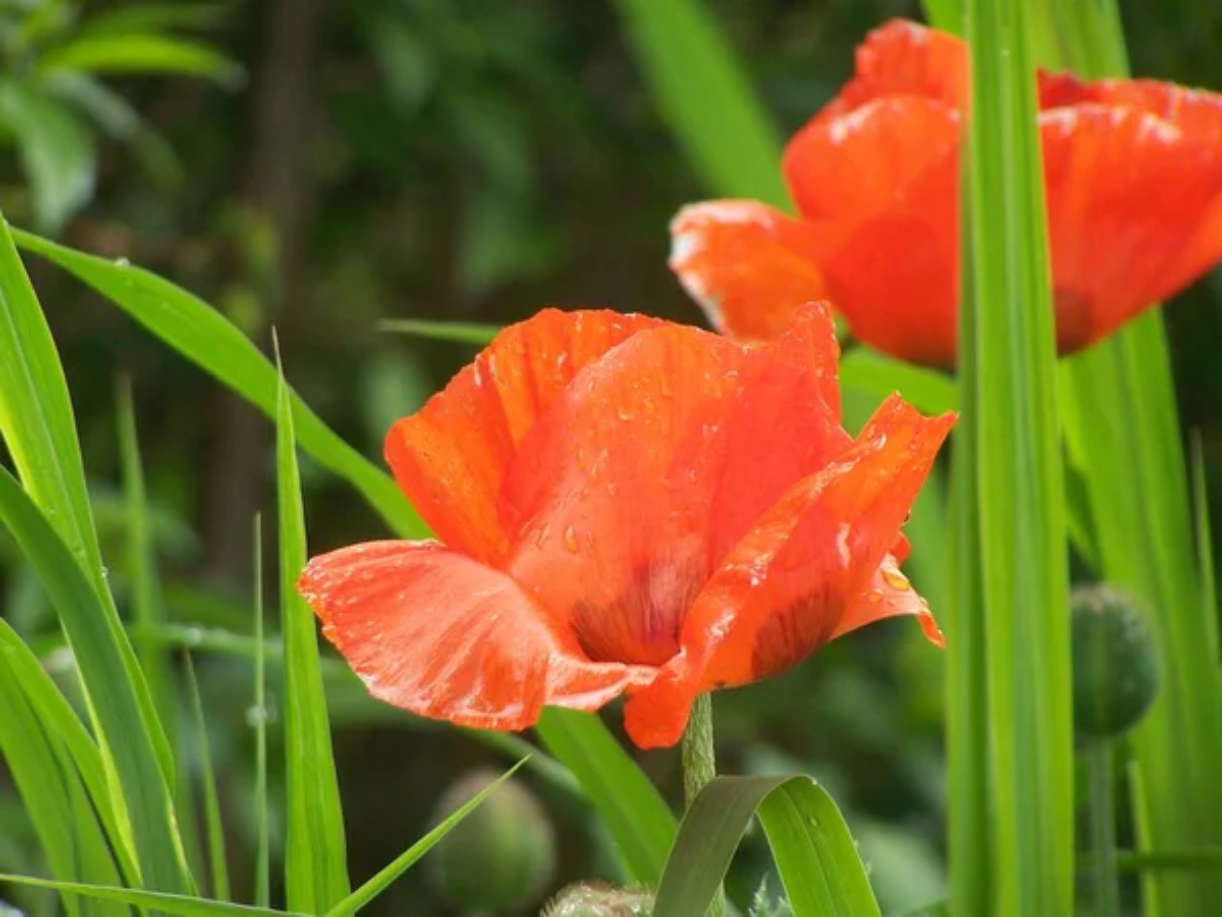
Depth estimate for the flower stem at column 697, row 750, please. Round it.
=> about 18 inches
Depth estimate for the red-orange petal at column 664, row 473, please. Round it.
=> about 18 inches
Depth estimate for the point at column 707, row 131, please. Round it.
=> about 29 inches
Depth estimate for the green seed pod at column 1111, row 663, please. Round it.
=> about 23 inches
